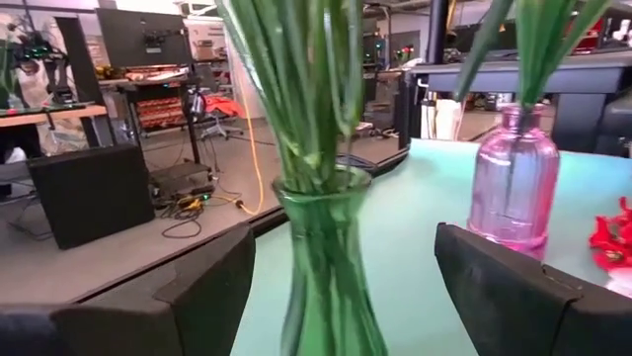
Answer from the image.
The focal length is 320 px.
Is the distance from the camera to point [195, 110] smaller than the distance from the camera to point [356, 34]? Yes or no?
No
From the camera, how far is point [19, 225]?
2.312 m
For this image, determine the depth of point [149, 49].
2.616 m
What is the true 3D distance from point [430, 201] to point [356, 34]?
0.324 m
Where along the depth axis is point [430, 201], counting from the camera?
0.387 m
Need the camera-distance difference: point [377, 333] minus point [478, 272].
0.053 m
Distance, point [19, 225] to point [149, 49]?
1.644 m
